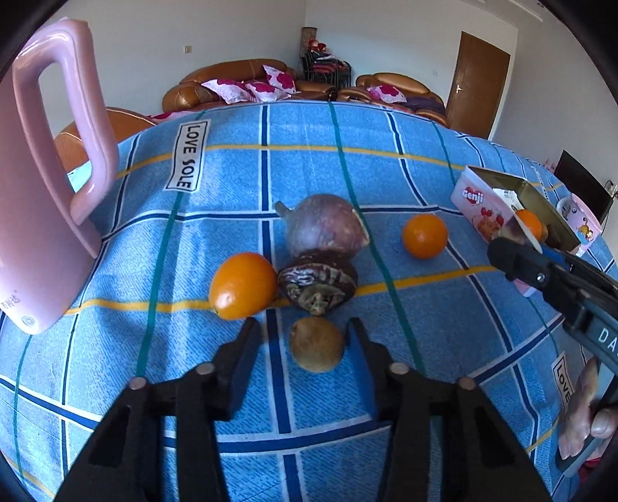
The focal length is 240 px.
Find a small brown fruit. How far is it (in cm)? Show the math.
Position in the image: (316, 342)
Edge pixels: (289, 342), (343, 347)
Apparent size = sqrt((343 - 289)^2 + (347 - 342)^2) = 54 px
Actual size ≈ 2.5 cm
Depth = focal length * actual size / apparent size = 240 * 2.5 / 54 = 11.1 cm
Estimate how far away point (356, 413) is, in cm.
9.7
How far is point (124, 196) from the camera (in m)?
0.182
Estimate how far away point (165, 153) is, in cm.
19.3
